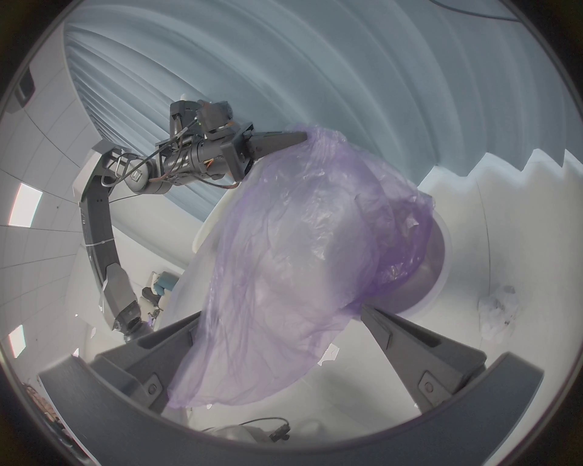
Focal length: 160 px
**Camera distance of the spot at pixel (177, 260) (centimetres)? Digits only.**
302.8

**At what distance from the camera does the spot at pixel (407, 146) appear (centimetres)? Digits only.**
34.8

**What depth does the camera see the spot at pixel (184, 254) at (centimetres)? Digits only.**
303.6

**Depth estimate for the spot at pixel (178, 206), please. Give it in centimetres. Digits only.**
273.8

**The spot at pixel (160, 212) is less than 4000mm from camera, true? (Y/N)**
Y

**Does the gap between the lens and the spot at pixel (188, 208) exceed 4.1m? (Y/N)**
N

